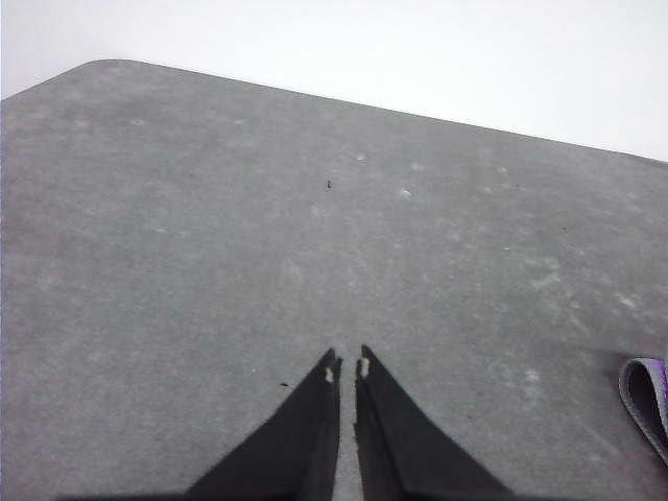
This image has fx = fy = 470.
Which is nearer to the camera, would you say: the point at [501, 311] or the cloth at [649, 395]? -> The cloth at [649, 395].
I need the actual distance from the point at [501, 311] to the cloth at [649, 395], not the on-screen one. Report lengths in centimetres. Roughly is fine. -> ~10 centimeters.
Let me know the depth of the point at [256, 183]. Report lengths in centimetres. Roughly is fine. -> ~44 centimeters.
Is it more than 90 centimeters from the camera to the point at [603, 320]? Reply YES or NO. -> NO.
